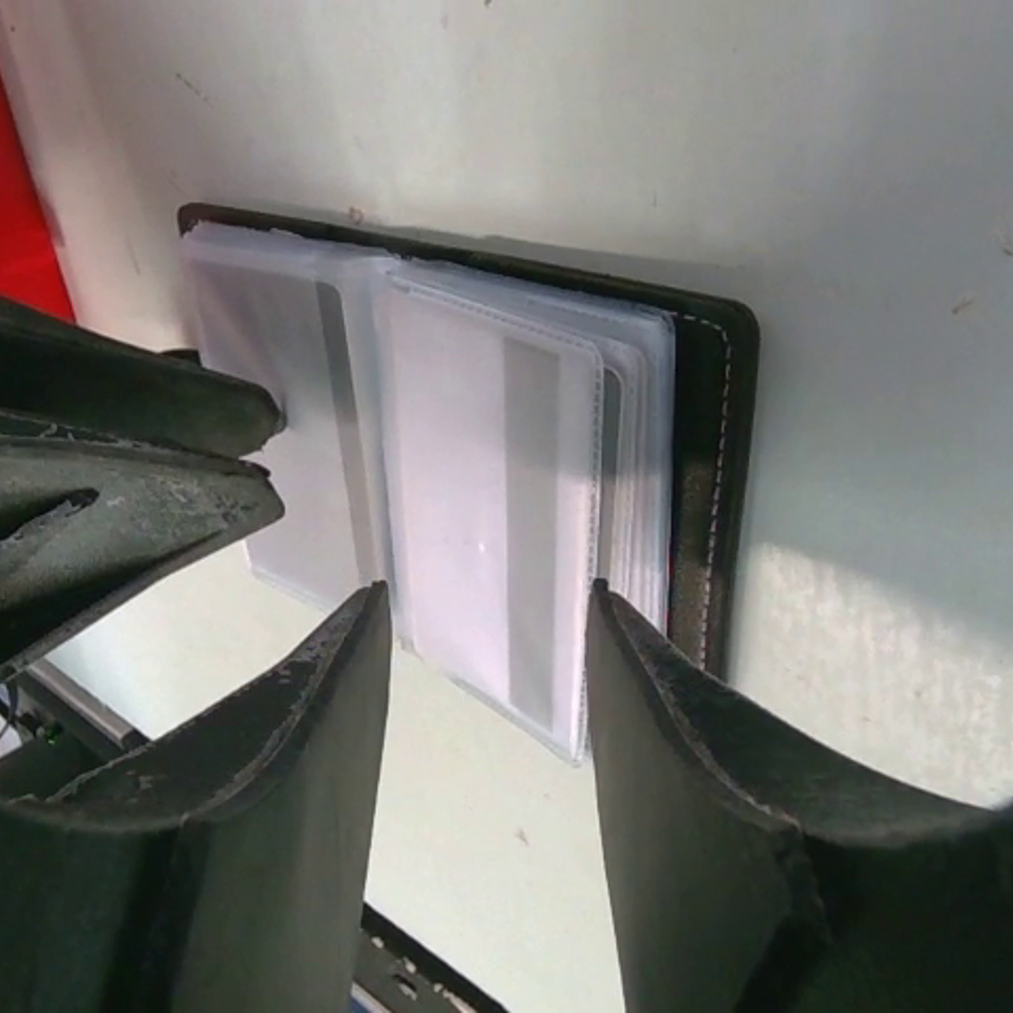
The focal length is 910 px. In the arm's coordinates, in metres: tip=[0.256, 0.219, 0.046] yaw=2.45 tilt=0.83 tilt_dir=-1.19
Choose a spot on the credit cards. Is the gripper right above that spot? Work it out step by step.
Credit cards: pixel (482, 488)
Spot straight below the gripper: (579, 551)
Gap right in the image ≈ -0.024 m
Gap up in the image ≈ 0.004 m
Image right, in the arm's axes = (cos(yaw), sin(yaw)) = (cos(2.45), sin(2.45)) = (-0.770, 0.638)
Image up, in the arm's axes = (-sin(yaw), cos(yaw)) = (-0.638, -0.770)
Move = gap right × image right + gap up × image up = -0.024 × (-0.770, 0.638) + 0.004 × (-0.638, -0.770) = (0.016, -0.018) m
New position = tip + move = (0.256, 0.219) + (0.016, -0.018) = (0.272, 0.201) m
Length of the move = √(0.016² + (-0.018)²) = 0.024 m
Lined up (within 0.02 m)? 0.024 ≥ 0.02, so no
